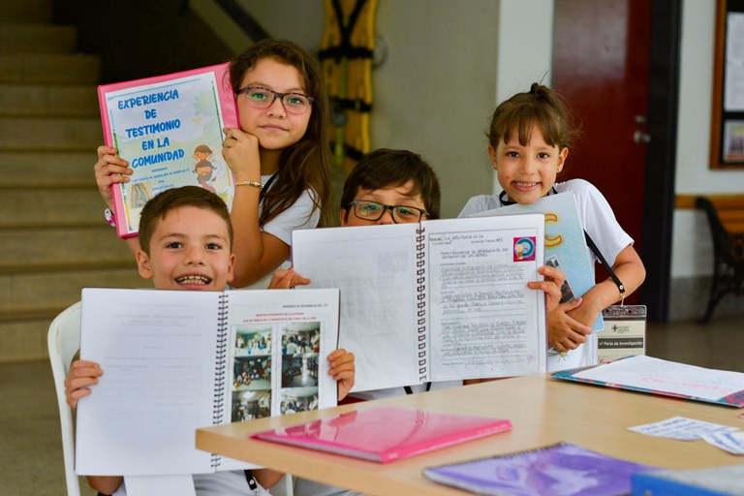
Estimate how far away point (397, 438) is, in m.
1.722
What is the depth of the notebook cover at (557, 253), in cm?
242.9
